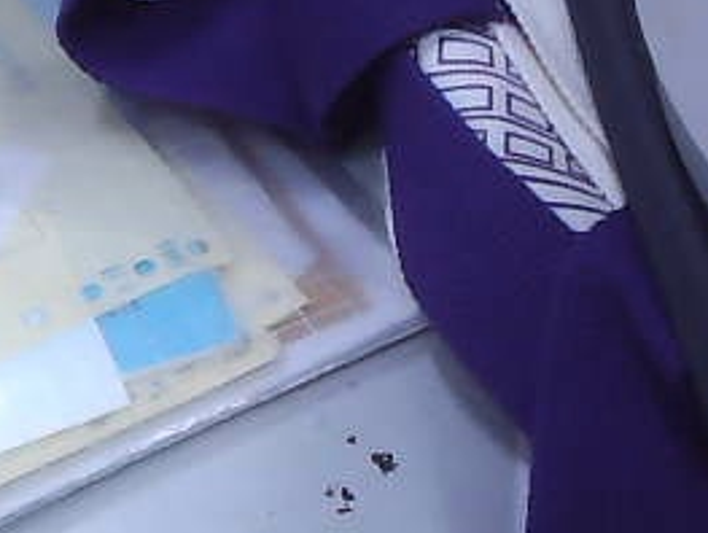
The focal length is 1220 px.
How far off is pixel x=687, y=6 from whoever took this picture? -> 183 millimetres or so.
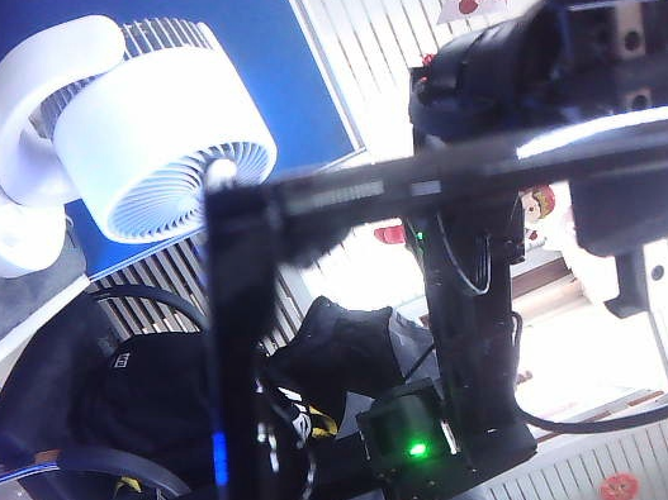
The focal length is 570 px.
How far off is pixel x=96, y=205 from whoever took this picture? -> 535 millimetres or so.
